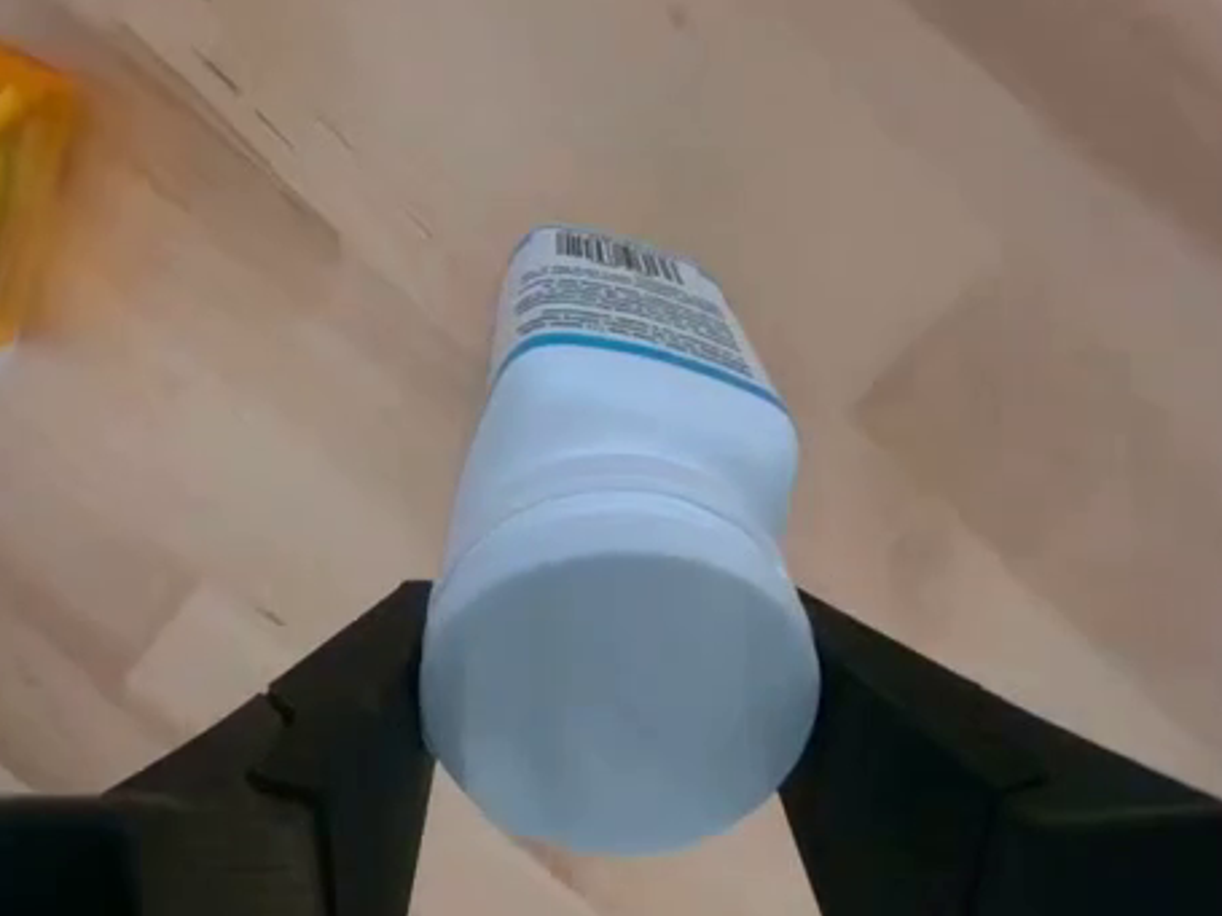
[request] Not the length, the width: how wide is the white cap at (621, 678), in cm? Number only.
[reply] 3.7
[request] Looking at this photo, what's the depth of the white cap at (621, 678), in cm? Number only.
[reply] 7.9
